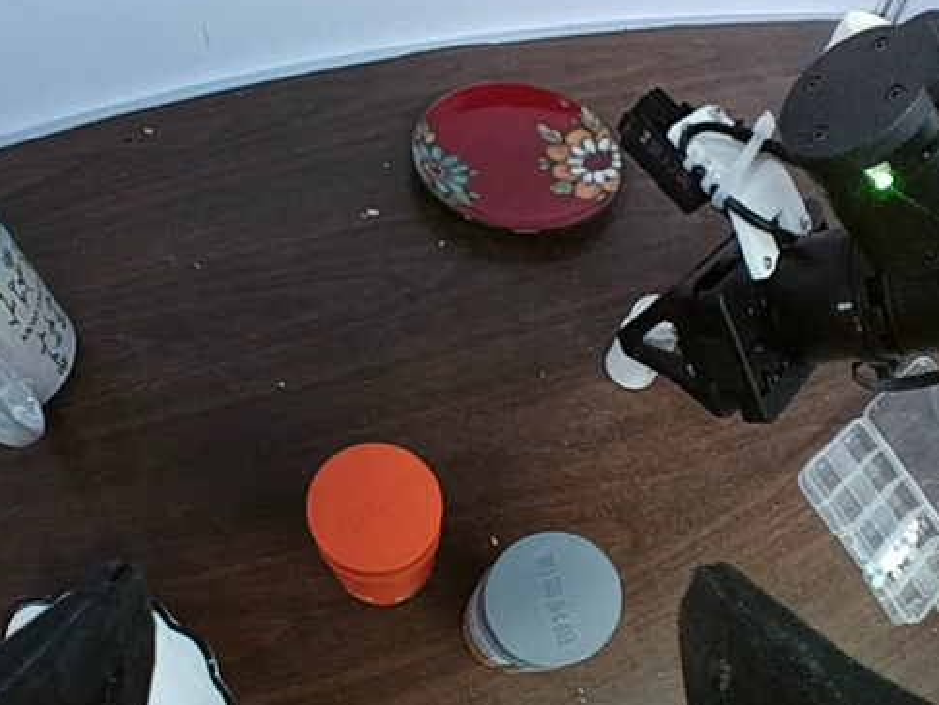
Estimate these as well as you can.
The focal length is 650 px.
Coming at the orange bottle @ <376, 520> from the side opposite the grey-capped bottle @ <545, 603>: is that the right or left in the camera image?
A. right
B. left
B
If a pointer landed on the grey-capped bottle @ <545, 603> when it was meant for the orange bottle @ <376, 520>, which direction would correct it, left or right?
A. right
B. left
B
